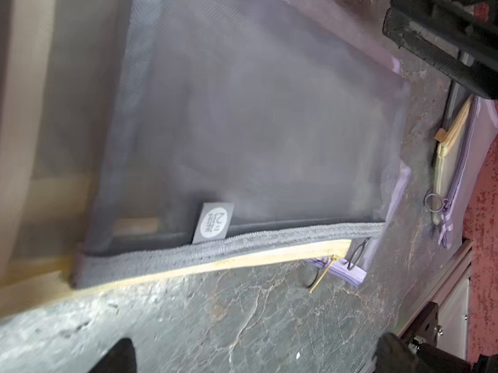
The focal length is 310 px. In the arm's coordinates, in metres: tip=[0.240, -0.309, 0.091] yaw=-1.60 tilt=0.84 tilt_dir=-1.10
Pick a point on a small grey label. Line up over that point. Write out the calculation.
Small grey label: pixel (212, 223)
Where the gripper would land: (154, 279)
Error right in the picture ≈ 0.032 m
Error up in the picture ≈ 0.020 m
Picture right, in the arm's axes = (cos(yaw), sin(yaw)) = (cos(-1.60), sin(-1.60)) = (-0.029, -1.000)
Picture up, in the arm's axes = (-sin(yaw), cos(yaw)) = (1.000, -0.029)
Move = error right × picture right + error up × picture up = 0.032 × (-0.029, -1.000) + 0.020 × (1.000, -0.029) = (0.019, -0.033) m
New position = tip + move = (0.240, -0.309) + (0.019, -0.033) = (0.259, -0.342) m
Length of the move = √(0.019² + (-0.033)²) = 0.038 m
Lined up before moving (within 0.02 m)? 0.038 ≥ 0.02, so no
